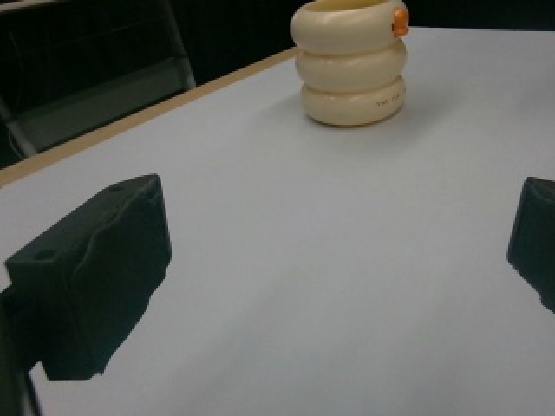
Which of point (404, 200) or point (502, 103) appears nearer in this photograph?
point (404, 200)

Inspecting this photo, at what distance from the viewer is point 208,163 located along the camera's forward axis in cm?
34.2

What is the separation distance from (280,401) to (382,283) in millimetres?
79

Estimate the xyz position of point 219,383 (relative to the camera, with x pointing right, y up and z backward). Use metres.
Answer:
(-0.025, -0.078, -0.169)

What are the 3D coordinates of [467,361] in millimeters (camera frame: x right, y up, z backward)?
(81, -66, -154)

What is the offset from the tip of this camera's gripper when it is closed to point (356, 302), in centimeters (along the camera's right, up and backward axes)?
(2.0, -4.7, -8.0)

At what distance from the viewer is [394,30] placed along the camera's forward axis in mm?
300

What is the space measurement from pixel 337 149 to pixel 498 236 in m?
0.155

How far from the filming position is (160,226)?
94 mm

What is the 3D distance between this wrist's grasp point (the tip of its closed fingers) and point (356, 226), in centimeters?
13.3

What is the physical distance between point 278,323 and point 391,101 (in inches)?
9.40

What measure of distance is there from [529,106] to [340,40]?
19.3 centimetres

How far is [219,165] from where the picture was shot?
1.105ft

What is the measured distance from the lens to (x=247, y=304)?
0.203 meters

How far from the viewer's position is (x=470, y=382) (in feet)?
0.481

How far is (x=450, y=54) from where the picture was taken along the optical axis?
1.621 feet

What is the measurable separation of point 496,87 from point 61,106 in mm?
1709

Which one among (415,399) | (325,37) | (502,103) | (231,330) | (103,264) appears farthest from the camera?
(502,103)

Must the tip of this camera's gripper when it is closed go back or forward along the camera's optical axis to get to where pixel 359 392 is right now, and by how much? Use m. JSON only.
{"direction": "forward", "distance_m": 0.043}

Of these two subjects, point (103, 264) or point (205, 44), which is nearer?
point (103, 264)

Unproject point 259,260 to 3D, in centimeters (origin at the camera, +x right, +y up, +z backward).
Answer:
(-1.0, -3.2, -22.9)

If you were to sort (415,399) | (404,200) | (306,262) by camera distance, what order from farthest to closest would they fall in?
1. (404,200)
2. (306,262)
3. (415,399)

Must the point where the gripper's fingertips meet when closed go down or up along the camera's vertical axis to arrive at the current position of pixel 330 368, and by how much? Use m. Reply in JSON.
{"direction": "down", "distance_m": 0.069}

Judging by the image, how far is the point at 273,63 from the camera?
61.3 cm

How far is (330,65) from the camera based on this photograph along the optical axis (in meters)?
0.322

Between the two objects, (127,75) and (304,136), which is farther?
(127,75)

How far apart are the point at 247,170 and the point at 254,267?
0.118 metres
